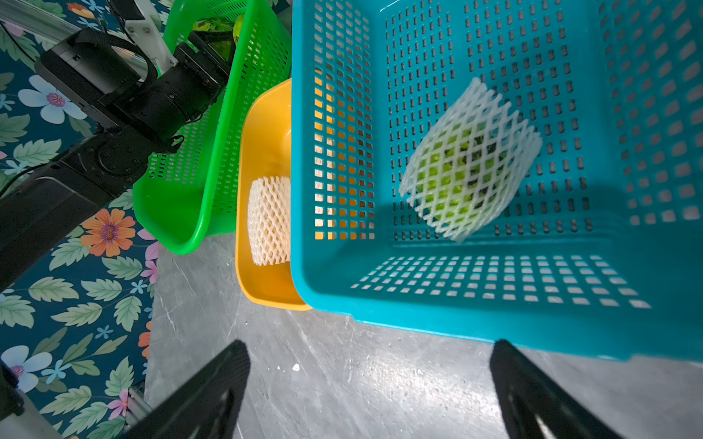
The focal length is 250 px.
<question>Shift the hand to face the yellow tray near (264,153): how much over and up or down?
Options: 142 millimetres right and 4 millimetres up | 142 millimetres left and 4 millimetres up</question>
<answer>142 millimetres left and 4 millimetres up</answer>
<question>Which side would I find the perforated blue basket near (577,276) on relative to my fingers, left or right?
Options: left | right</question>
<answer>right</answer>
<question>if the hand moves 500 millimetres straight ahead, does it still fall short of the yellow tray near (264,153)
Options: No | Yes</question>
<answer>No</answer>
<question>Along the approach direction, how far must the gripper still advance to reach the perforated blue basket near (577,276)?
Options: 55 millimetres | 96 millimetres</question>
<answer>55 millimetres</answer>
